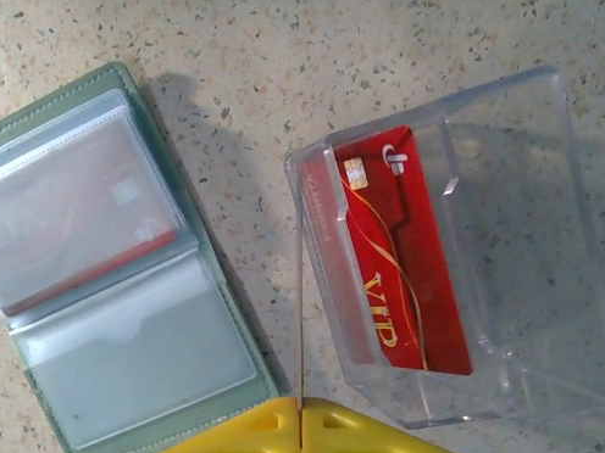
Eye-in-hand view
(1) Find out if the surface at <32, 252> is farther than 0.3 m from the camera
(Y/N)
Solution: N
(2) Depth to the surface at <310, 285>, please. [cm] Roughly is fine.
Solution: 20 cm
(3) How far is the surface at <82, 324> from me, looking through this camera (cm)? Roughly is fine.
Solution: 20 cm
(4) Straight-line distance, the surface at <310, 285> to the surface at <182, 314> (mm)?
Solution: 56 mm
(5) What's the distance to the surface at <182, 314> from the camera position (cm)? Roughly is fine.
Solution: 20 cm
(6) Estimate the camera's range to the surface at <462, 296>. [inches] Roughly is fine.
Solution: 8 in
